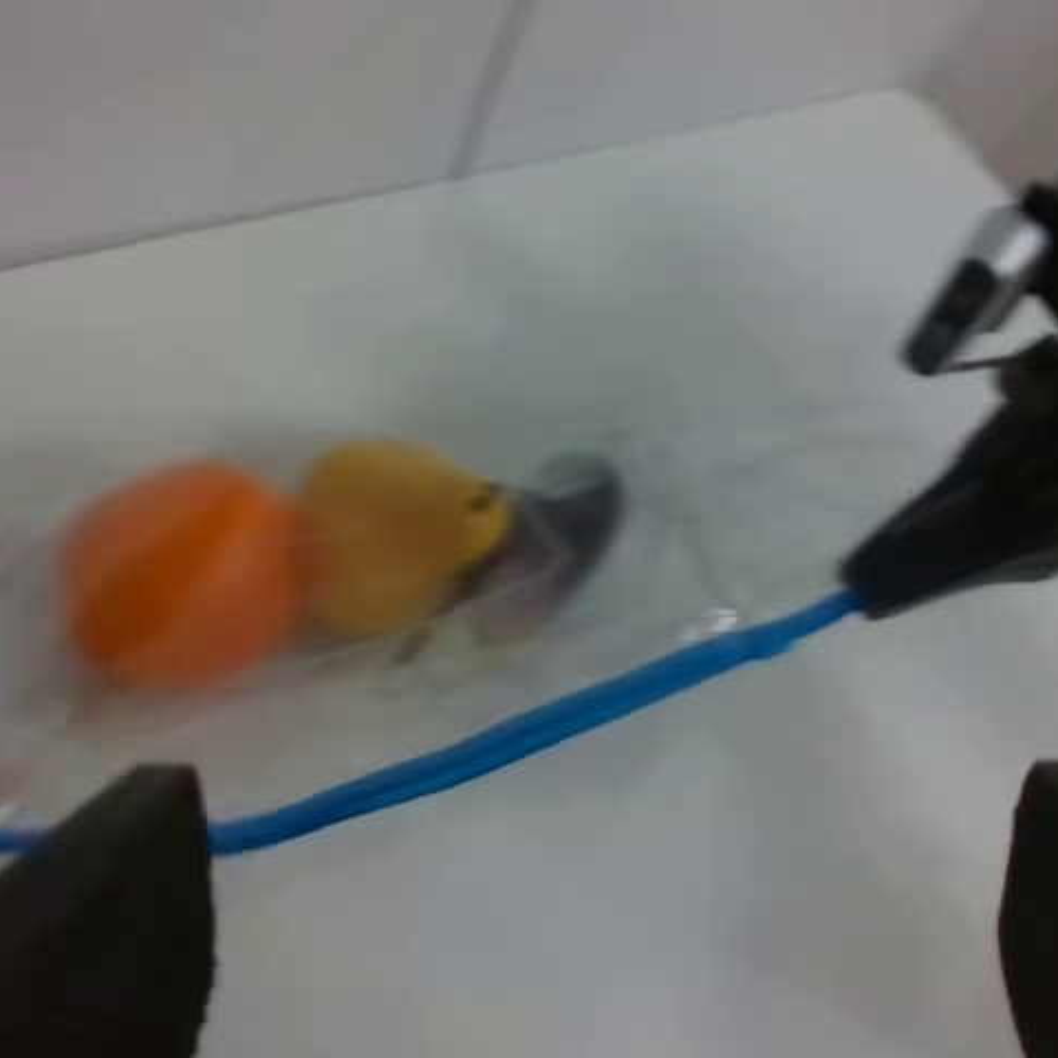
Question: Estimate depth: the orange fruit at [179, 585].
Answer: I'd say 44.6 centimetres.

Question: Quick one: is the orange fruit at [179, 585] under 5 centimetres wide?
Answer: No.

